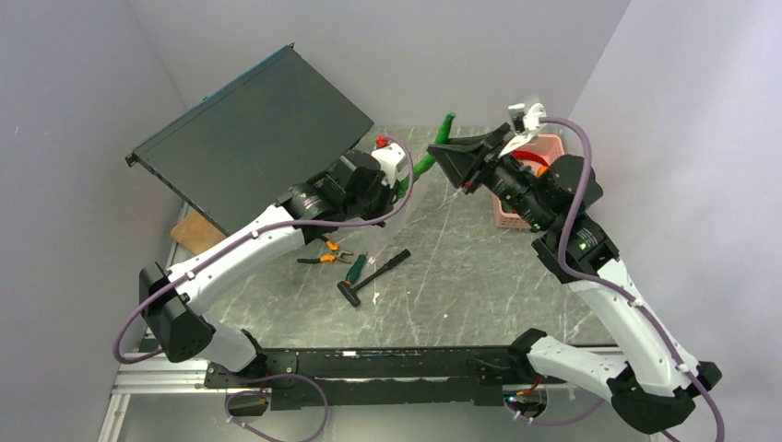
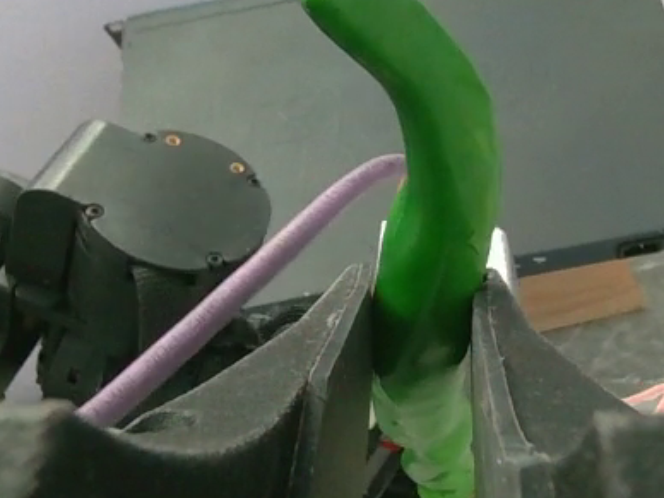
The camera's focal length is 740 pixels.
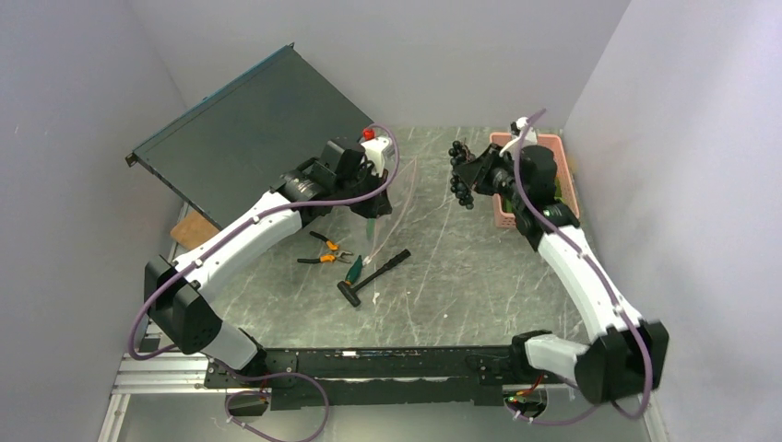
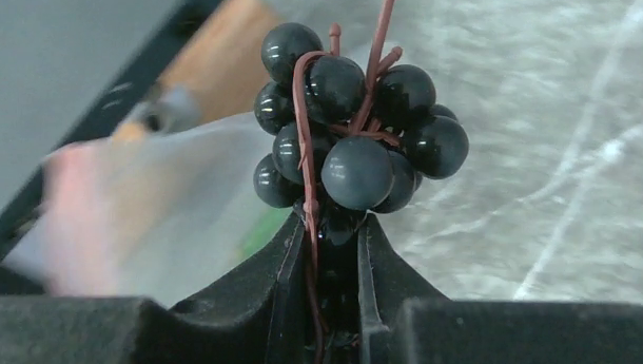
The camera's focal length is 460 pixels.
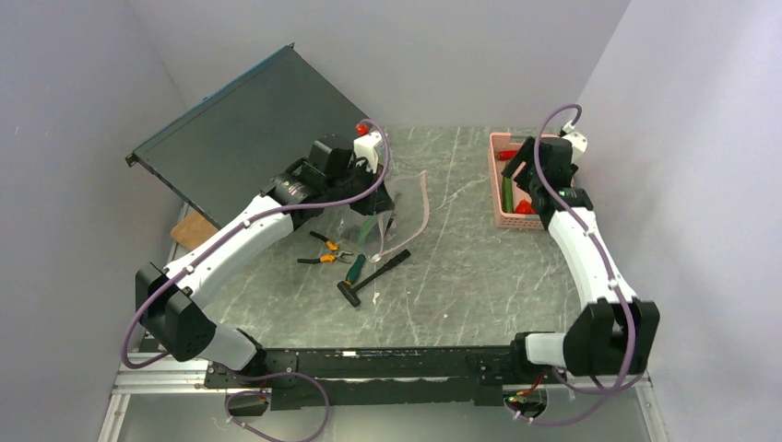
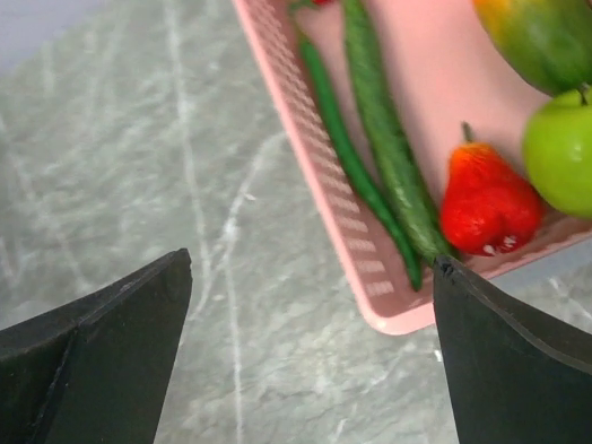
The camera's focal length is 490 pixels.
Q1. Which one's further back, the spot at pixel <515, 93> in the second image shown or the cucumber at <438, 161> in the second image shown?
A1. the spot at pixel <515, 93> in the second image shown

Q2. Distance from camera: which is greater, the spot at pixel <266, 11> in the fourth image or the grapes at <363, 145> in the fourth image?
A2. the spot at pixel <266, 11> in the fourth image

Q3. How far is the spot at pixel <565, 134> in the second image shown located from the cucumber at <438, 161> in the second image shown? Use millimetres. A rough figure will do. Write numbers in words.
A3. four hundred forty-two millimetres

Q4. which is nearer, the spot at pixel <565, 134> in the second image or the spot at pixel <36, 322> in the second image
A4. the spot at pixel <36, 322> in the second image

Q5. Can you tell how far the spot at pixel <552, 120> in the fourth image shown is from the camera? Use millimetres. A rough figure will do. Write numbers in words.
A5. three hundred seventy-two millimetres

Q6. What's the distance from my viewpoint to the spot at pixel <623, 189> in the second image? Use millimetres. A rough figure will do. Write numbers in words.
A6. four hundred eighty-five millimetres

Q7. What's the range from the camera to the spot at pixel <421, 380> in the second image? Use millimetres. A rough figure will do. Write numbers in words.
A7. eighty-nine millimetres

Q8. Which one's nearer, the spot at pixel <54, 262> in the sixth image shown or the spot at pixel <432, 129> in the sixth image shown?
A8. the spot at pixel <432, 129> in the sixth image shown

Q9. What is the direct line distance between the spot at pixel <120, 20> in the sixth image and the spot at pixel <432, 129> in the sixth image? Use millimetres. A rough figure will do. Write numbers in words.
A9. three hundred nineteen millimetres

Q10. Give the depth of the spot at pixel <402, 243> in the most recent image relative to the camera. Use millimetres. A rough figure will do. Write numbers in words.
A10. three hundred thirty-three millimetres

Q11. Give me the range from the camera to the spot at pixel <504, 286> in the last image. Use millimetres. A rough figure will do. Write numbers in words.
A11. two hundred forty-eight millimetres

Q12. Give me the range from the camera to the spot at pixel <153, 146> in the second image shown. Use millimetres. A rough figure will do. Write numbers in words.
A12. two hundred forty-five millimetres

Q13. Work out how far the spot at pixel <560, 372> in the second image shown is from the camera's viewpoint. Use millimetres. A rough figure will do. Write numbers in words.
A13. eighty-five millimetres

